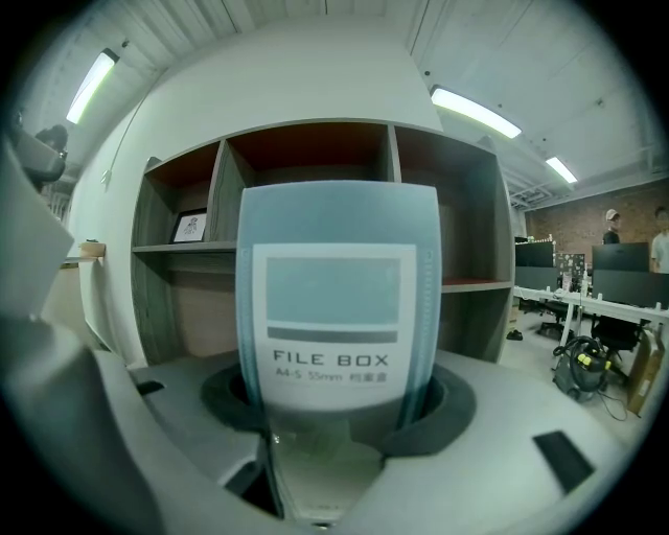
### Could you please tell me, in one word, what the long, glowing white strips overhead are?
Lights

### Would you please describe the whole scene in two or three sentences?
A gripper is holding a pale blue file box in front of a grey shelving unit in an office. To the right there are white desks with dark monitors, a brick wall and a couple of people in the background.

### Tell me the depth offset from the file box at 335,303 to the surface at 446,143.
163 mm

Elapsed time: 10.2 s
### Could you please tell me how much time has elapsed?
The elapsed time is 10.2 s.

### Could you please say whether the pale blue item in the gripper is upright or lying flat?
It is upright.

